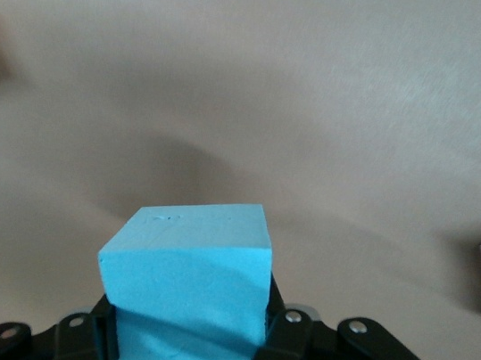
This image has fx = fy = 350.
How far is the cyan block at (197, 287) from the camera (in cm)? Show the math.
Physical size ≈ 5.8 cm
Edge pixels: (104, 287), (269, 287)
Apparent size = 269 - 104 = 165 px
Distance from the camera = focal length × physical size / apparent size = 350 × 5.8 / 165 = 12.3 cm
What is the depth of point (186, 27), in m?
0.241
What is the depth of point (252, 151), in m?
0.252
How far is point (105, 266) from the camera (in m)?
0.120
